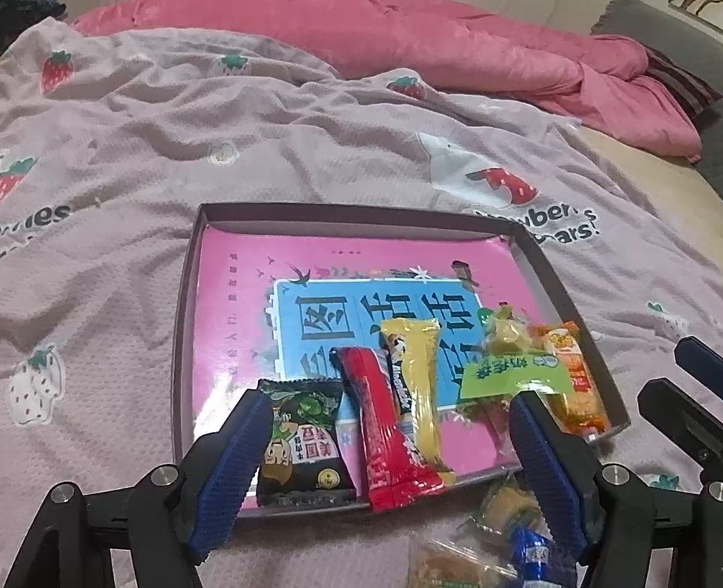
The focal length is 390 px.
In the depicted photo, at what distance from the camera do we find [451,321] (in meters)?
0.299

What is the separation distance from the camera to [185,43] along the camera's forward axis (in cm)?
43.9

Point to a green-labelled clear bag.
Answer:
(507, 379)

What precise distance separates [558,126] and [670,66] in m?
1.202

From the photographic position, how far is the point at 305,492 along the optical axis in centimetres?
18.2

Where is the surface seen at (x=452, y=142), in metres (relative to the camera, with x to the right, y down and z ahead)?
(0.113, -0.193, 0.458)

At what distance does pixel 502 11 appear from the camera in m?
2.096

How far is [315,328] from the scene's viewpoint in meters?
0.270

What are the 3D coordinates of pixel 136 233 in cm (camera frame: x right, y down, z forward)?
(-18.5, -4.9, 27.8)

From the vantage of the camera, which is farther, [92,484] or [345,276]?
[345,276]

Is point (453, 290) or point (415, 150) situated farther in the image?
point (415, 150)

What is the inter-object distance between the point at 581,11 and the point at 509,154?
8.348 feet

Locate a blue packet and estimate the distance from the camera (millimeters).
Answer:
(529,575), 154 millimeters

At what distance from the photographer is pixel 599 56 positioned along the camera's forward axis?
3.470 feet

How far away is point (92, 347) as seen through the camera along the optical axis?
0.213 metres

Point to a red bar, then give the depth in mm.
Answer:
(387, 436), 187 mm

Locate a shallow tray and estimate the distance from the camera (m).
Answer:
(185, 303), 0.232 m

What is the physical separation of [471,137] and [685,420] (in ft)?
1.489

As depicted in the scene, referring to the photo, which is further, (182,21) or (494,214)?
(182,21)

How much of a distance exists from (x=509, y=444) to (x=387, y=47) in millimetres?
643

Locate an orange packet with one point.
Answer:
(580, 383)

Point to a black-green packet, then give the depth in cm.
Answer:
(302, 442), 19.3 cm

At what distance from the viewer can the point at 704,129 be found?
1.007 metres
